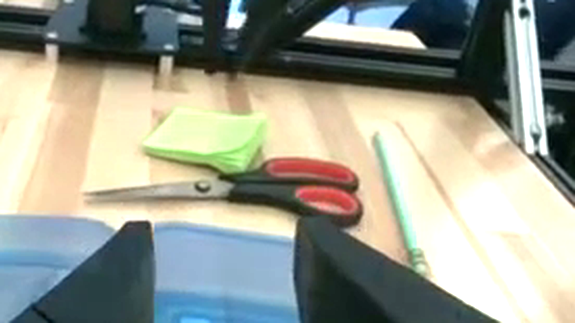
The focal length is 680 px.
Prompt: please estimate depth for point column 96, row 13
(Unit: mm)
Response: Roughly 612 millimetres.

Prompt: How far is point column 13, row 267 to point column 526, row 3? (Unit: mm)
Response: Roughly 521 millimetres.

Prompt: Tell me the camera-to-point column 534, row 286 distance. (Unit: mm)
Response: Roughly 446 millimetres.

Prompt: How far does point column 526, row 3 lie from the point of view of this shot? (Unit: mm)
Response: Roughly 663 millimetres.

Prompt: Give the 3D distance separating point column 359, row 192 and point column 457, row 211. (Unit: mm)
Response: Roughly 69 millimetres.

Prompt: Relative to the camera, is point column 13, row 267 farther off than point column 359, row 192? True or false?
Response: False.

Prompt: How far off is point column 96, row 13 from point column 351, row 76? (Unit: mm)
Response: Roughly 253 millimetres.

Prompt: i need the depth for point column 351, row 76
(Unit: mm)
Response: Roughly 679 millimetres.

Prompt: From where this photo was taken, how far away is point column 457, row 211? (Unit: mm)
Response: Roughly 507 millimetres.

